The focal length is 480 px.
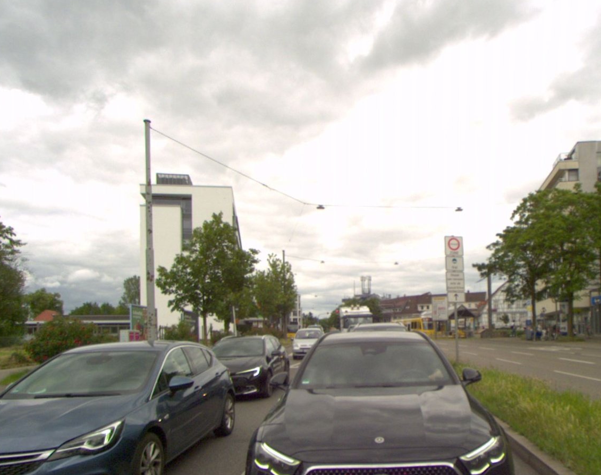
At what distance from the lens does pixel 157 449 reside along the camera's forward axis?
467cm

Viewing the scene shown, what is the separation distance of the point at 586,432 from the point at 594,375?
36.0ft

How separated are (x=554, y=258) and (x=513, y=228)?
22.6 feet

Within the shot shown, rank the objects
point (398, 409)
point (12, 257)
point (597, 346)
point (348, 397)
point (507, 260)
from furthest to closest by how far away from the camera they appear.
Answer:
point (12, 257) → point (507, 260) → point (597, 346) → point (348, 397) → point (398, 409)

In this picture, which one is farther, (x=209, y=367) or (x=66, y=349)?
(x=66, y=349)

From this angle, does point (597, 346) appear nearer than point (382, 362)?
No

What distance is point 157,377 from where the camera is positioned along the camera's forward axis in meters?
5.26

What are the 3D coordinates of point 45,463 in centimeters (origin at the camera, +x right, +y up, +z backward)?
(-193, -174, -377)

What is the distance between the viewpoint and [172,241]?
7894cm

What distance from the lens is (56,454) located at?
3.87 m

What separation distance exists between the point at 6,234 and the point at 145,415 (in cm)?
6168

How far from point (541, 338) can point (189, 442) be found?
42509 millimetres

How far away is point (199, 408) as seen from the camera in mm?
5786

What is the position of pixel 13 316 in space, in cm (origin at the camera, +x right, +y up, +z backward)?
(-2870, -854, -5353)

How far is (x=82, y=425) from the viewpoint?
427cm

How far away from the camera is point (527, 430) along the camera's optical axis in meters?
5.58

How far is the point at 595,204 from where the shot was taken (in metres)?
34.6

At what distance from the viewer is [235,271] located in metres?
29.4

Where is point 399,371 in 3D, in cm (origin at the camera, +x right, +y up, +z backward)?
(106, -142, -490)

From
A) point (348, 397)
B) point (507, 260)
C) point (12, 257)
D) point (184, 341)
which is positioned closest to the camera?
point (348, 397)

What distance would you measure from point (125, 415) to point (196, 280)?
25.2 meters

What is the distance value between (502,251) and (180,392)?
37.7m

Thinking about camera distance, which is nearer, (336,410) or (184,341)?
(336,410)
